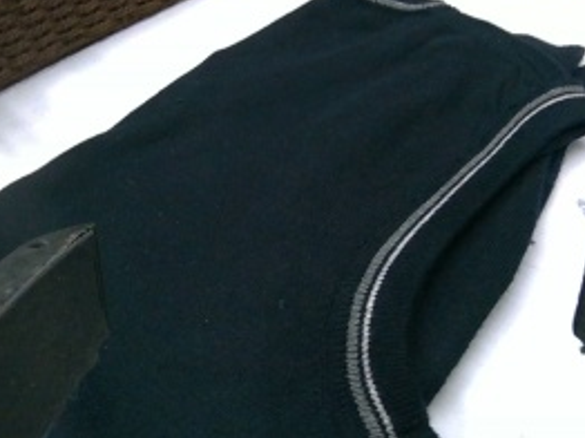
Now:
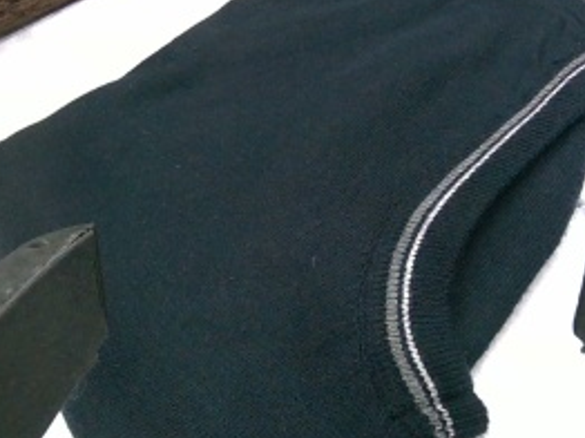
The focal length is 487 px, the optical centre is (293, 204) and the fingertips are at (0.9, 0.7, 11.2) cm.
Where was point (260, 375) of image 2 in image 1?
[229, 414]
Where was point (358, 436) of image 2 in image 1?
out of view
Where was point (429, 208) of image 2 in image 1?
[390, 251]
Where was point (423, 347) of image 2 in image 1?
[380, 383]
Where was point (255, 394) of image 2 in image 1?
[224, 432]
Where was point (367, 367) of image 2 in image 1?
[327, 405]
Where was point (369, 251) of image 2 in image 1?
[332, 293]
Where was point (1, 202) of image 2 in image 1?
out of view
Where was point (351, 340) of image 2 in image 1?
[313, 379]
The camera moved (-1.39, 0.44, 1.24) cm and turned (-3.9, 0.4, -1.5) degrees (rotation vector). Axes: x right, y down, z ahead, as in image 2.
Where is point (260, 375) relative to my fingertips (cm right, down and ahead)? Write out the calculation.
Match in image 1: (229, 414)
Lens distortion: small
With the camera's turn undone = (229, 414) rotated by (3.9, -0.4, 1.5) degrees = (222, 374)
Shift in x = 222 − 260 = -38 px
Pixels from centre = 222 − 293 = -71 px
Depth = (focal length × move right − pixels from centre × move ahead) / shift = (487 × (-1.39) − (-71) × 1.24) / (-38) = (-676.93 − (-88.04)) / (-38) = -588.89 / (-38) = 15.5 cm
Right of the camera = (x − centre x) × depth / focal length = (260 − 293) × 15.5 / 487 = -1.1 cm
Down from the camera = (y − centre y) × depth / focal length = (375 − 204) × 15.5 / 487 = 5.4 cm
Offset = (right, down, depth) − fingertips = (-1.1, 5.4, 15.5) − (0.9, 0.7, 11.2) = (-2.0, 4.7, 4.3) cm
Between the fingers? no
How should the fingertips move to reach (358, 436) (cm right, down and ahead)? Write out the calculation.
Match in image 1: out of view, so can't triangulate
Depth by eye ≈ 13.6 cm
Right of the camera = (x − centre x) × depth / focal length = (358 − 293) × 13.6 / 487 = 1.8 cm
Down from the camera = (y − centre y) × depth / focal length = (436 − 204) × 13.6 / 487 = 6.5 cm
Offset = (right, down, depth) − fingertips = (1.8, 6.5, 13.6) − (0.9, 0.7, 11.2) = (0.9, 5.8, 2.4) cm
Between the fingers? no
